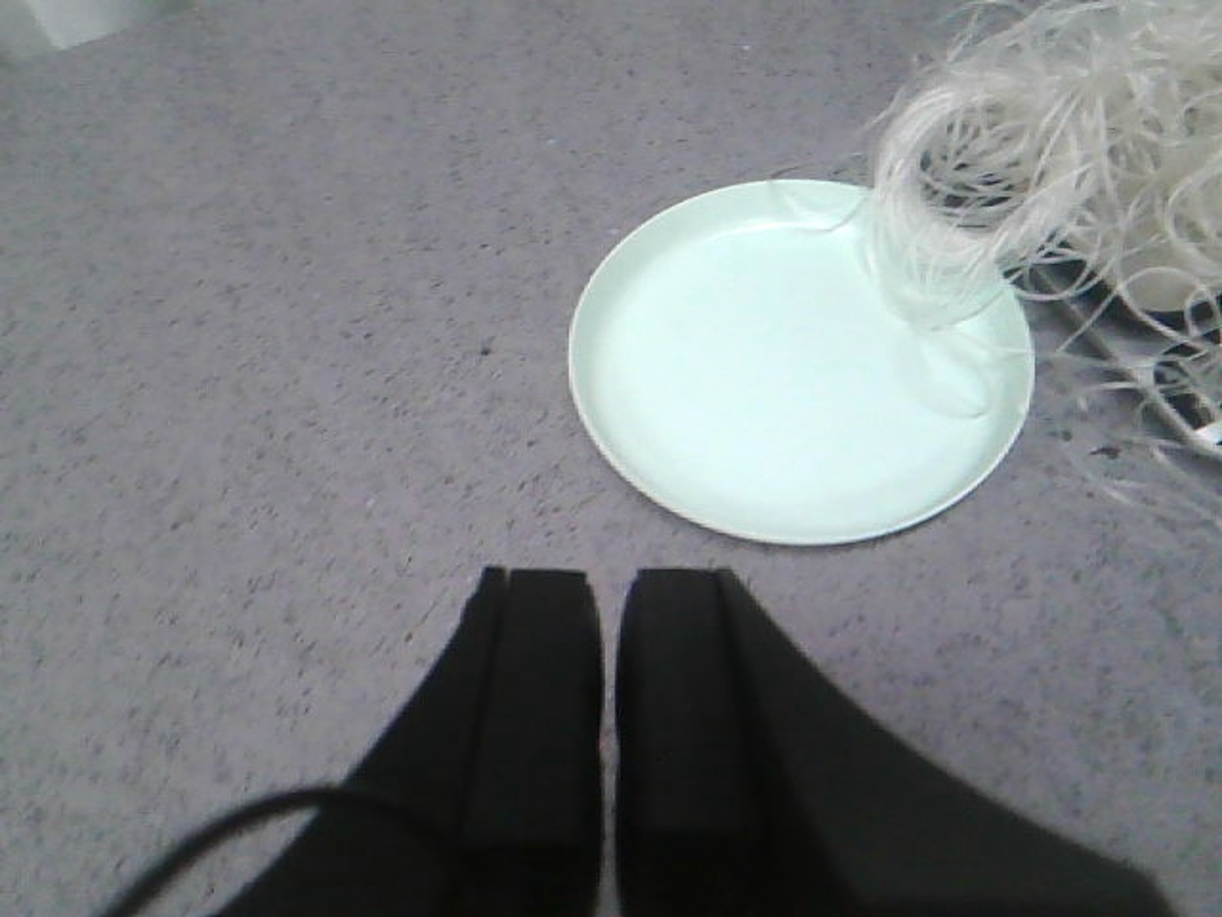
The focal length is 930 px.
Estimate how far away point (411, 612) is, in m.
0.357
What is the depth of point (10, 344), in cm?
45.6
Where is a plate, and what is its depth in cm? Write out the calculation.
Location: (753, 381)
Edges: (613, 251), (978, 484)
Apparent span = sqrt((978 - 613)^2 + (484 - 251)^2) = 433 px
True span: about 18.2 cm
Depth = focal length * true span / apparent span = 930 * 18.2 / 433 = 39.1 cm
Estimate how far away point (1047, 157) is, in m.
0.398
